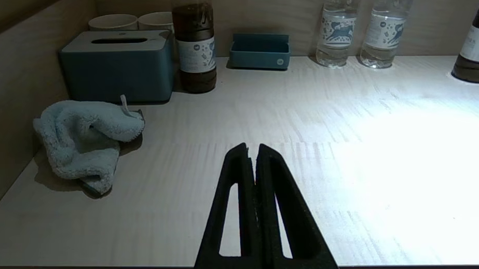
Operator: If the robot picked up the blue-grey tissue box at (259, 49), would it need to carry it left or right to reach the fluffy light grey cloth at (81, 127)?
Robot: left
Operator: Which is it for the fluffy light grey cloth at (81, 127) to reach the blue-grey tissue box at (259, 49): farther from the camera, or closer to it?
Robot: farther
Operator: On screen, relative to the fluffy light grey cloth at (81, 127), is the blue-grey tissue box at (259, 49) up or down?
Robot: up
